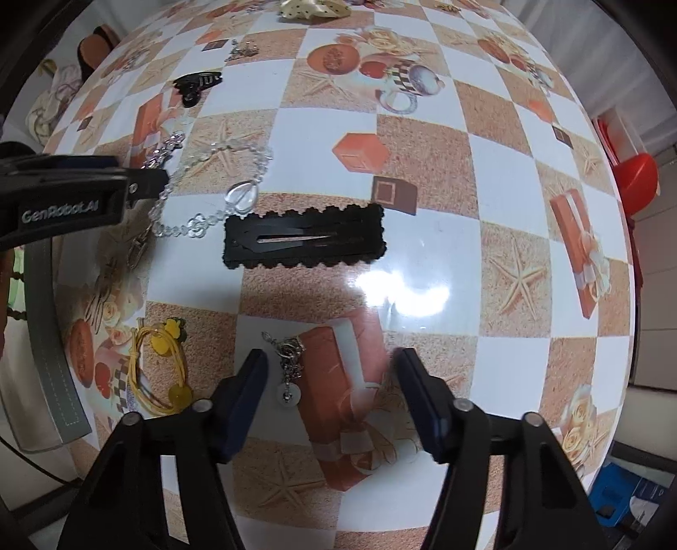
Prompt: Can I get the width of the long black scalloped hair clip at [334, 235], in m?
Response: approx. 0.026m

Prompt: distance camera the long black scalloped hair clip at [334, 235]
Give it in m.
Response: approx. 0.123m

